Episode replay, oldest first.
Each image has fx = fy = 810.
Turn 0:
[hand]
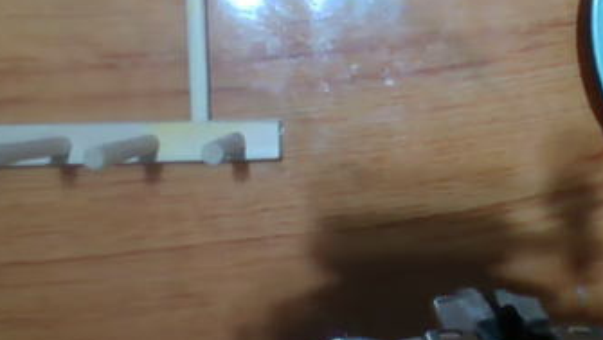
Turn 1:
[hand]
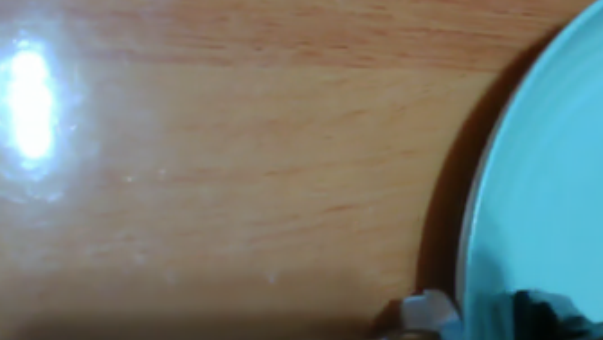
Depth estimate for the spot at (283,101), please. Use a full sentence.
Measured from the camera, the spot at (283,101) is 0.212 m away.
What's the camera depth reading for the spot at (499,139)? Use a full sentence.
The distance from the camera to the spot at (499,139) is 0.206 m.
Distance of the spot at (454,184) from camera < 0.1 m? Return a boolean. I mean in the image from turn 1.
False
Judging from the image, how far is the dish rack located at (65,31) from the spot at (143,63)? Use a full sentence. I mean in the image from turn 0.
In the real scene, the dish rack located at (65,31) and the spot at (143,63) are separated by 0.042 m, point to point.
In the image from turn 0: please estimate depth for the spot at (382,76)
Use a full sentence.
The distance from the camera to the spot at (382,76) is 0.416 m.
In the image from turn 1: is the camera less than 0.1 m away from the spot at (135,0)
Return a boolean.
False
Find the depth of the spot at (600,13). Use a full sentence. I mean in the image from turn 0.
The distance between the camera and the spot at (600,13) comes out to 0.394 m.
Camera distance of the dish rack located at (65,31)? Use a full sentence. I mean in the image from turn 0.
The distance between the camera and the dish rack located at (65,31) comes out to 0.417 m.
